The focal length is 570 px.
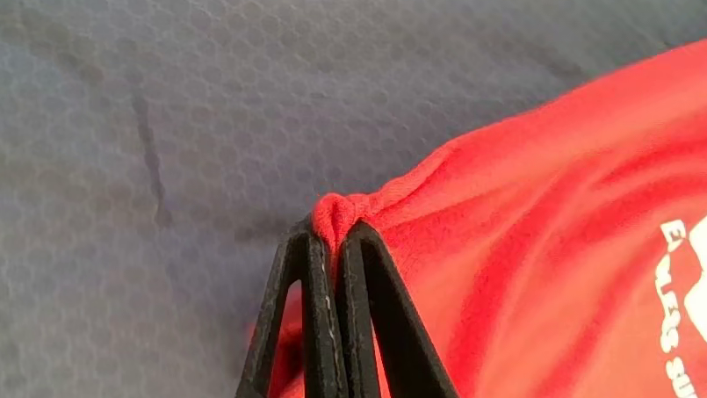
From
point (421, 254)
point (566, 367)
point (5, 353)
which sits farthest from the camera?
point (566, 367)

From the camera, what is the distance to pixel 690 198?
26.3 cm

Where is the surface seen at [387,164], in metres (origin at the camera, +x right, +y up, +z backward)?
(0.012, 0.012, -0.215)

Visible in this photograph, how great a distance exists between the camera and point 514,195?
0.207 m

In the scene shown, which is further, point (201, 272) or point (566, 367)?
point (566, 367)

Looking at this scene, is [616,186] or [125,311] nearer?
[125,311]

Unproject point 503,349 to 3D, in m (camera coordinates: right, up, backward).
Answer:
(0.055, -0.056, -0.215)

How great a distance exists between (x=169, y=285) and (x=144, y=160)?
0.039 meters

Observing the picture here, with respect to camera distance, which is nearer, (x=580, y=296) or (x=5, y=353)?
(x=5, y=353)

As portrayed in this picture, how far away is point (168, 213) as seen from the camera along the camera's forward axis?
6.77 inches

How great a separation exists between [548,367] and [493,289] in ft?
0.167

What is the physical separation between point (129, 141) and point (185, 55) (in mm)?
33

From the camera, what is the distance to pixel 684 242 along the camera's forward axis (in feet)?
0.898

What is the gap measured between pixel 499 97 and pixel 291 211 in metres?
0.107

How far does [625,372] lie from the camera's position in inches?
10.17

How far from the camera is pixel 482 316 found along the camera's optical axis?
20.5 cm

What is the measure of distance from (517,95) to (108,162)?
169 millimetres

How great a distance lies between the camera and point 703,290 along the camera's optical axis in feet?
0.922

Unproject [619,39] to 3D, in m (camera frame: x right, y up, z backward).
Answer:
(0.122, 0.073, -0.291)

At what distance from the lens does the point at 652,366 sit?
0.267 metres

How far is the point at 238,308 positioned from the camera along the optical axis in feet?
0.595

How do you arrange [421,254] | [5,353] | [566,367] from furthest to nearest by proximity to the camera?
[566,367] → [421,254] → [5,353]
